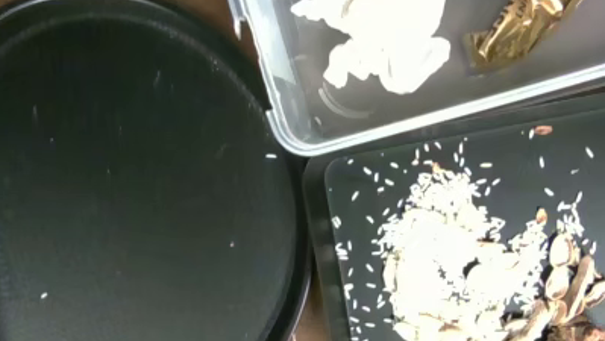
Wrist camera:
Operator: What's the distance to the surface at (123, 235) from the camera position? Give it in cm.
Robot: The depth is 38.9 centimeters.
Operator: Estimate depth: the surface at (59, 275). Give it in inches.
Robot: Around 15.7 inches.
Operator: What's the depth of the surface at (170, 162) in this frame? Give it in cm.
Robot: 38.0 centimeters, roughly.
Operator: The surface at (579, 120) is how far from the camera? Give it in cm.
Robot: 33.6 centimeters, roughly.
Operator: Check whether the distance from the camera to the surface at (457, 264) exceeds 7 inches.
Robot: yes
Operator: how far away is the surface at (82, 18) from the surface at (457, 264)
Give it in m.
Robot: ~0.338 meters
